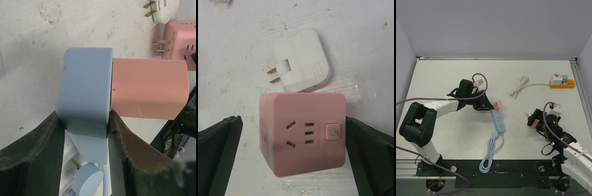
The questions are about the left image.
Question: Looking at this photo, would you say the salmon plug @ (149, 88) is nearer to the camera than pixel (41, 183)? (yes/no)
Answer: No

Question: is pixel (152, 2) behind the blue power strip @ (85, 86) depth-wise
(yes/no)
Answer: Yes

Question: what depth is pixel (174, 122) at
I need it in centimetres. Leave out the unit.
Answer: 50.9

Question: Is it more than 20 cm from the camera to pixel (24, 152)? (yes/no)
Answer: No

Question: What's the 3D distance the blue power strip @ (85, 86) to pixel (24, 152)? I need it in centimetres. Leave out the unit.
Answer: 4.8

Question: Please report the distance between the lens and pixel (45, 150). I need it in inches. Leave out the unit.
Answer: 3.4

